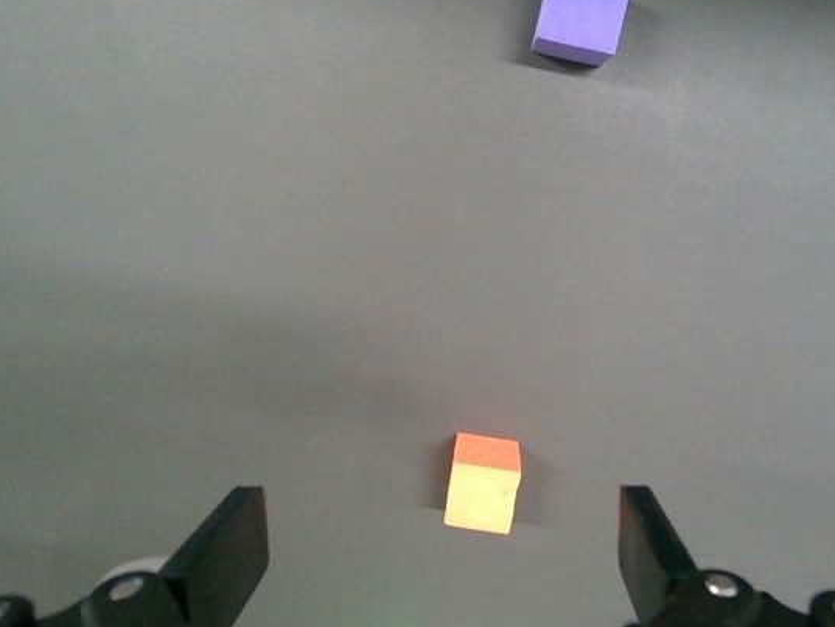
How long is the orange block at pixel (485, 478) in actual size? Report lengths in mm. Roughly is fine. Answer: 83 mm
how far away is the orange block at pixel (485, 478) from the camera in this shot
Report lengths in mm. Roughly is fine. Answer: 522 mm
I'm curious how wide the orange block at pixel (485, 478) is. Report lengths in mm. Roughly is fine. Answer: 58 mm
